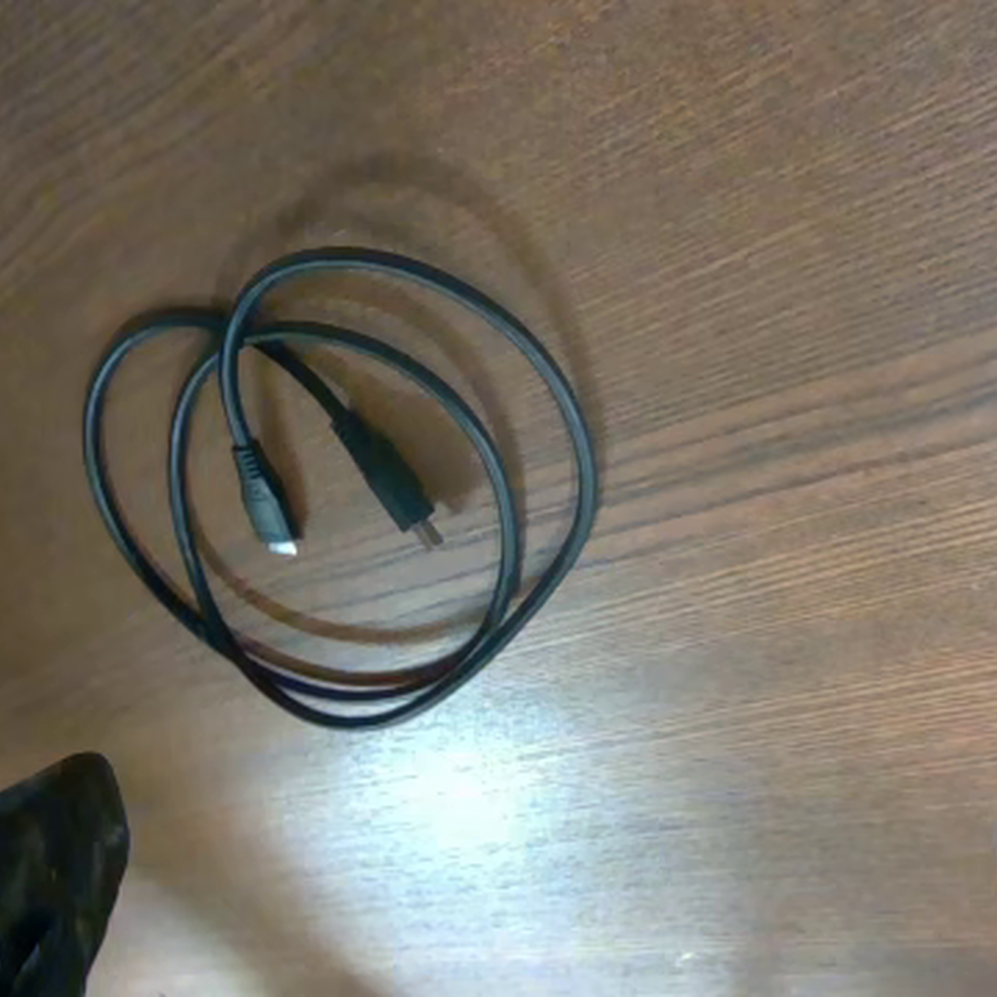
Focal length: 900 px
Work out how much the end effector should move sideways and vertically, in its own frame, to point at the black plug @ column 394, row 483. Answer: left: 5.5 centimeters / down: 4.4 centimeters
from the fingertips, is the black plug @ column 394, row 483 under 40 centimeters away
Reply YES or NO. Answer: YES
